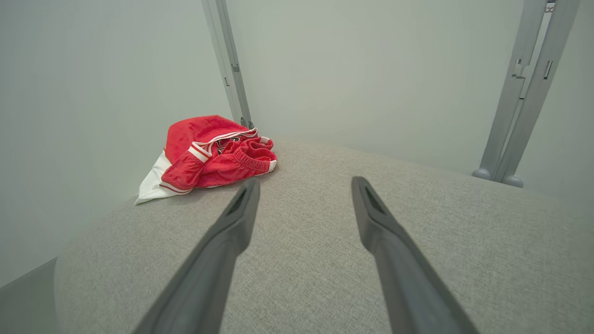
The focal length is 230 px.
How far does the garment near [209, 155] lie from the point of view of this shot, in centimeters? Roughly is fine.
37 centimeters.
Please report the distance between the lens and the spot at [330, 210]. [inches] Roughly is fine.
12 inches.
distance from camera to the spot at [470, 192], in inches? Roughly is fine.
12 inches.
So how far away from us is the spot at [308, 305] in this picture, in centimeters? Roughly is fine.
20 centimeters.
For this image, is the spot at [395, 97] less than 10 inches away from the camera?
Nope.
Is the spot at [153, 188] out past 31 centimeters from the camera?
Yep.
